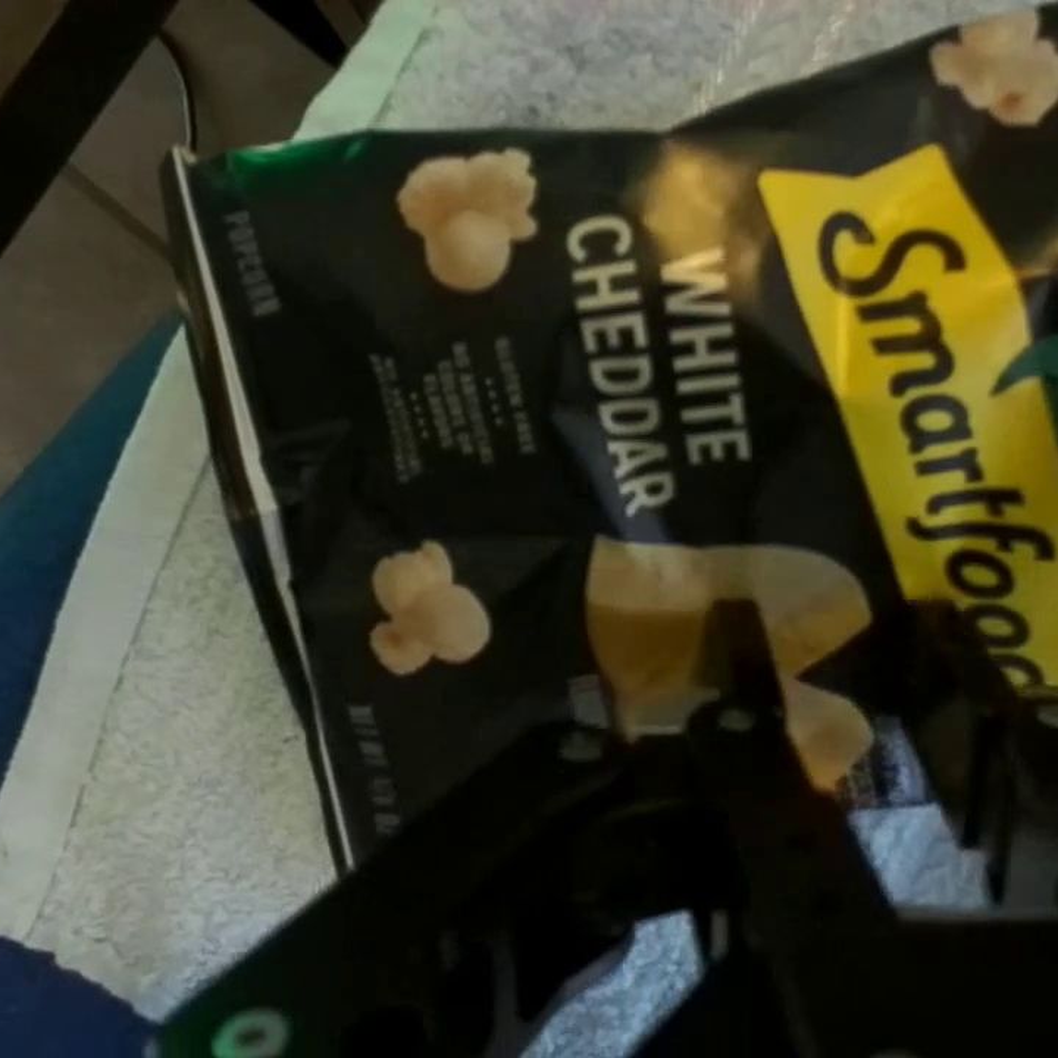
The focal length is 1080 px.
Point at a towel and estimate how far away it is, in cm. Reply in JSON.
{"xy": [155, 854], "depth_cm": 18.9}
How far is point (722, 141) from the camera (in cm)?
13.9
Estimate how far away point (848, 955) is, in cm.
8.2
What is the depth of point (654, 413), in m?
0.145
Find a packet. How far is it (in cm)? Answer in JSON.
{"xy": [983, 332], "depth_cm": 13.9}
